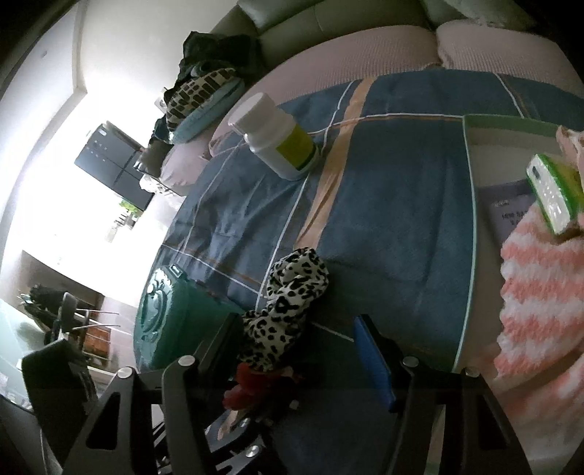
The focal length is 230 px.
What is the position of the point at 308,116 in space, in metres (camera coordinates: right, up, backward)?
(0.018, 0.212, -0.290)

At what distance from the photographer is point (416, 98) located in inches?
6.94

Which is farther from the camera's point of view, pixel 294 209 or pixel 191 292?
pixel 294 209

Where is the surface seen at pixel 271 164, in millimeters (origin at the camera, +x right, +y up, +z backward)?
(-27, 100, -227)

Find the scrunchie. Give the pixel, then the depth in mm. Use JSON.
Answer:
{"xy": [288, 307], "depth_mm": 134}

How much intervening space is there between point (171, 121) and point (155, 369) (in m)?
1.04

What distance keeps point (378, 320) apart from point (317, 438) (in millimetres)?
90

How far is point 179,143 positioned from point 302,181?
0.93 meters

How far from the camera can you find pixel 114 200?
290.2 centimetres

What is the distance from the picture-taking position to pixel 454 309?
0.10m

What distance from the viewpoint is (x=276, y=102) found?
430 mm

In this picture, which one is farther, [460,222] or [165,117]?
[165,117]

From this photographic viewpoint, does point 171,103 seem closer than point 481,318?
No

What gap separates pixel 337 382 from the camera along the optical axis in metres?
0.13

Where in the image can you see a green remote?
(551, 194)

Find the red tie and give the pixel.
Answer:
(252, 384)

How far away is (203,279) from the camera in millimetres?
255

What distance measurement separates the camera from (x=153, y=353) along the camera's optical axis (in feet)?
0.41

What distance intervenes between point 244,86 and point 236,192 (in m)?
0.84

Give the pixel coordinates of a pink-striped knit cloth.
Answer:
(540, 300)

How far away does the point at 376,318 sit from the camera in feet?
0.43
